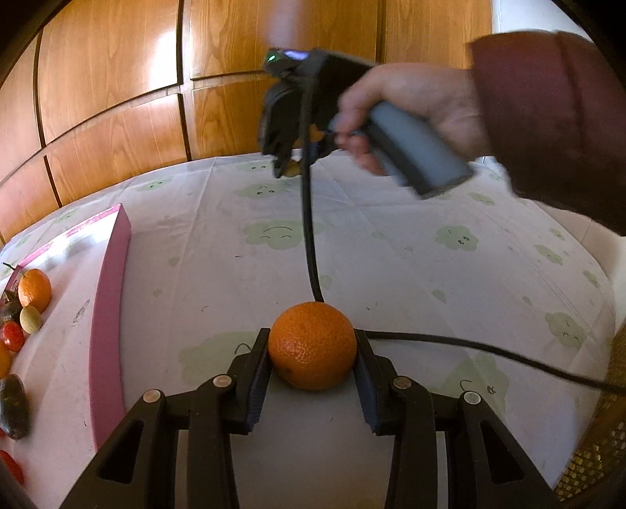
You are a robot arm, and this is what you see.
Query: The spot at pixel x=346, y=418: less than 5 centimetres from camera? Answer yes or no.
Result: No
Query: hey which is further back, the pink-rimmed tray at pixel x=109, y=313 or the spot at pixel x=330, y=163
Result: The spot at pixel x=330, y=163
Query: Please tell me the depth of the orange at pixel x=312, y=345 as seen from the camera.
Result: Approximately 8.9 centimetres
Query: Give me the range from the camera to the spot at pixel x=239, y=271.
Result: Approximately 16.3 centimetres
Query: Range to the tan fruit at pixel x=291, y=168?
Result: Approximately 25.0 centimetres
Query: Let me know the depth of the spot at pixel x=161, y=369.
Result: Approximately 10.2 centimetres
